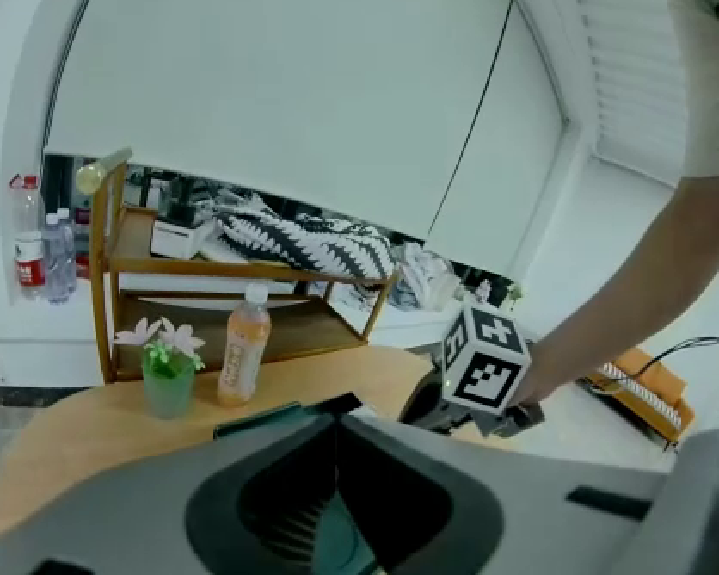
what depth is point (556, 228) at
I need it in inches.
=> About 110.1 inches from the camera.
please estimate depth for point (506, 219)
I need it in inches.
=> Roughly 86.6 inches from the viewpoint.
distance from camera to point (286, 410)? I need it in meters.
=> The depth is 0.361 meters.
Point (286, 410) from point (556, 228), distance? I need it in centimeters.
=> Best guess: 363.9 centimeters.
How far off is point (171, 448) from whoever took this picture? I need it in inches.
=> That's 11.3 inches.
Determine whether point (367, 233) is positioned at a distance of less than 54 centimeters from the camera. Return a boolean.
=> False
